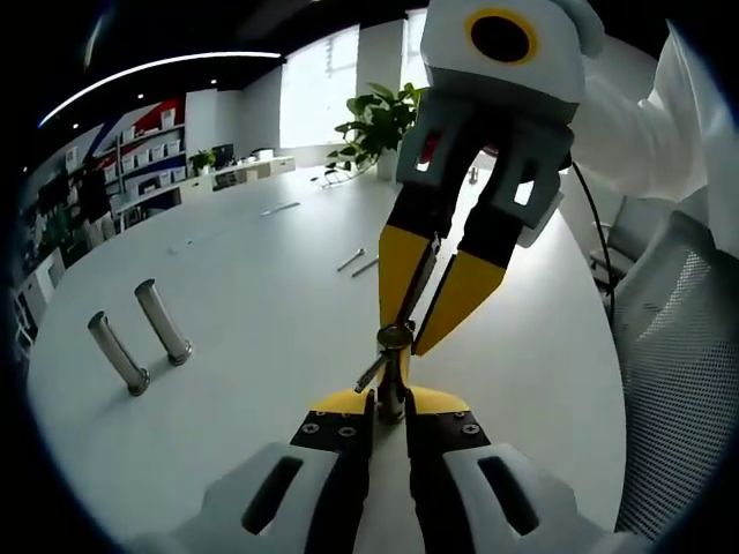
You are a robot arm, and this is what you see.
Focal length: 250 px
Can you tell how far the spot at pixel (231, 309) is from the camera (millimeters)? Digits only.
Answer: 189
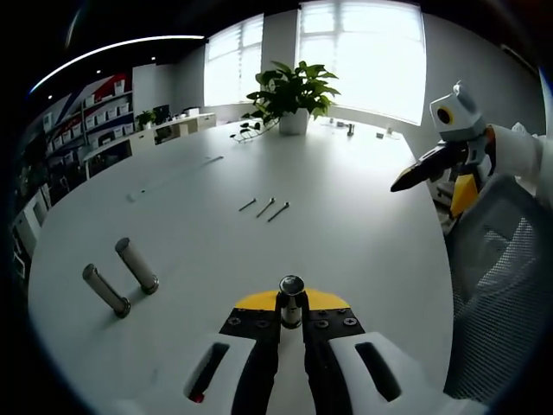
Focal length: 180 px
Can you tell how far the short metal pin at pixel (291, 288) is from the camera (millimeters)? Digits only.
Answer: 101
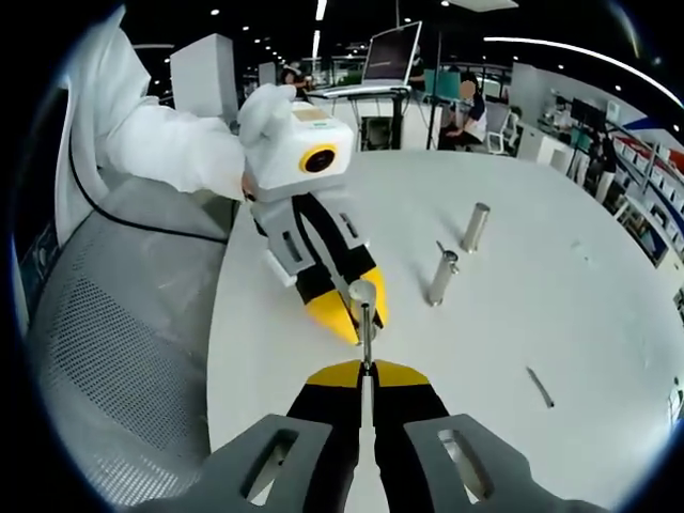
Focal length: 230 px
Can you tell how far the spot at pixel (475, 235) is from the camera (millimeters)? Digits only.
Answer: 249
